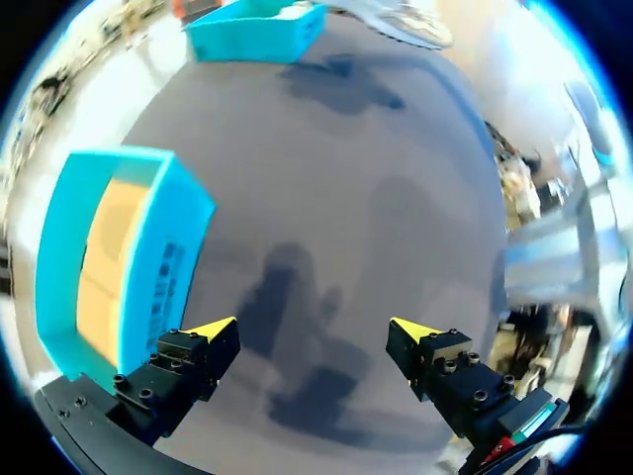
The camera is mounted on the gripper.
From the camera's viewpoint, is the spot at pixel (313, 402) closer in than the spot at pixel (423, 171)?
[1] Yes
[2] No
1

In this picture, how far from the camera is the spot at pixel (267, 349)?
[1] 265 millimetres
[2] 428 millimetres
1

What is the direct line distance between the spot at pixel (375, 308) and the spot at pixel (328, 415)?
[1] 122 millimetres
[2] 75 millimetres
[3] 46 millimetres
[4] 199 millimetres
4

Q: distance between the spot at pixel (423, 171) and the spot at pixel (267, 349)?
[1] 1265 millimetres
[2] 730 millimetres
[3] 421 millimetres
3

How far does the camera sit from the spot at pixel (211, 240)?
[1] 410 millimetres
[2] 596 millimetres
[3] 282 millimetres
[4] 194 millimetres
3

